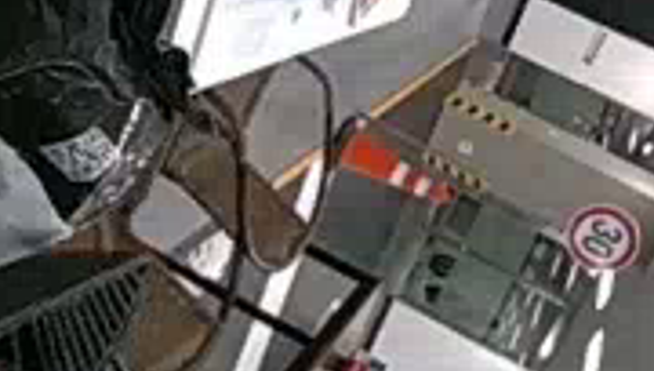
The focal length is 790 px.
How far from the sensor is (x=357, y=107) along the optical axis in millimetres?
5475

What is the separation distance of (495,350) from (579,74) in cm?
420.0

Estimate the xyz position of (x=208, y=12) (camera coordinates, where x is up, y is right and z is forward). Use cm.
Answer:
(25.2, -16.8, 114.7)

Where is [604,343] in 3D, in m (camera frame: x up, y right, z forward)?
(-1.593, 2.811, 7.836)

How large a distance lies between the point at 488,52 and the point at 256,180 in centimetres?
763.9

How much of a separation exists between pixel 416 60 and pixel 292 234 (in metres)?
4.481

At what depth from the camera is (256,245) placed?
2.059 m

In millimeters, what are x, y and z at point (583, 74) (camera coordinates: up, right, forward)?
(1421, 3296, 9735)

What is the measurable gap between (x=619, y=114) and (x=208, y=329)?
865.9 centimetres

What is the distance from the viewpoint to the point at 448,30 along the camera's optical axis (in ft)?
23.588

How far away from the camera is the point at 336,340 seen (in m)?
2.233

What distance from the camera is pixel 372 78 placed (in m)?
5.453

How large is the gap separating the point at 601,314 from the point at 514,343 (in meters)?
2.799

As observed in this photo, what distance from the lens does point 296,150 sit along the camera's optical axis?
4758mm

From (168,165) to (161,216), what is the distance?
1.339 m

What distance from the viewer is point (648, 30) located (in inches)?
363.56

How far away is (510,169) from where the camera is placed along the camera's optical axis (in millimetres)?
8091

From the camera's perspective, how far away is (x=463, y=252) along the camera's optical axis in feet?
36.917
